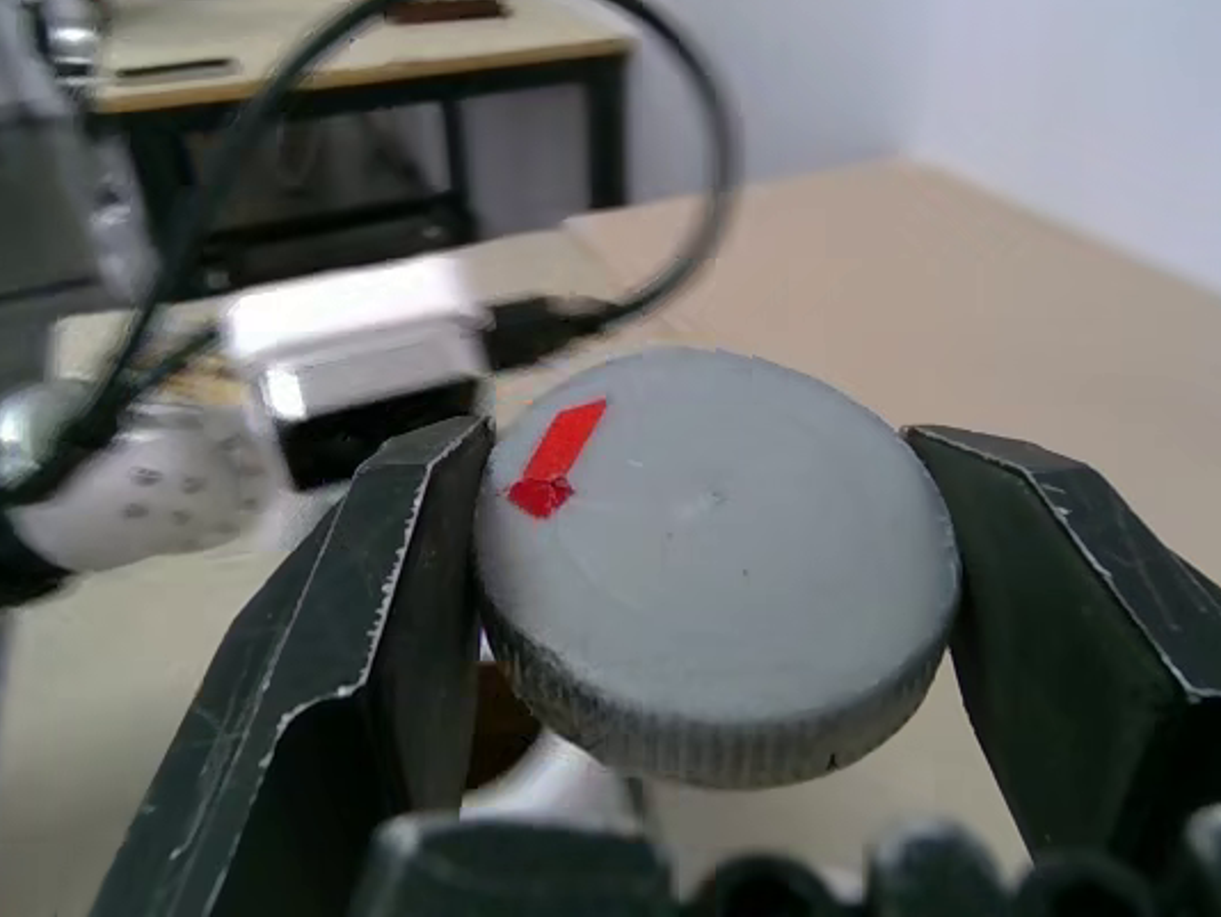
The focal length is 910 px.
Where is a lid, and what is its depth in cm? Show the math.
Position in the image: (714, 593)
Opposite edges: (479, 568), (959, 568)
Size in pixels = 959 − 479 = 480 px
Real size ≈ 4.4 cm
Depth = focal length × real size ÷ size in pixels = 910 × 4.4 ÷ 480 = 8.3 cm
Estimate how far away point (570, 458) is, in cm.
9.2
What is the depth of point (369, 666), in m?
0.060
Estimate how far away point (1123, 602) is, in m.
0.063
